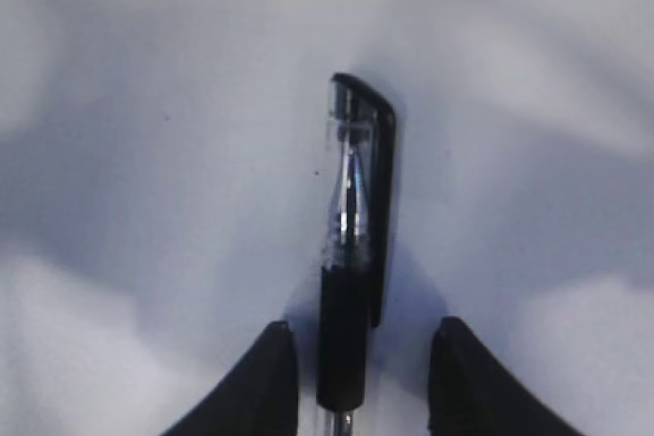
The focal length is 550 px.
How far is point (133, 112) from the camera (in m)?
0.12
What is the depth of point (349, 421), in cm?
12.6
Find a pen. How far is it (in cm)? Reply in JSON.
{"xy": [361, 121], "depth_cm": 10.5}
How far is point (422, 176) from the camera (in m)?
0.11
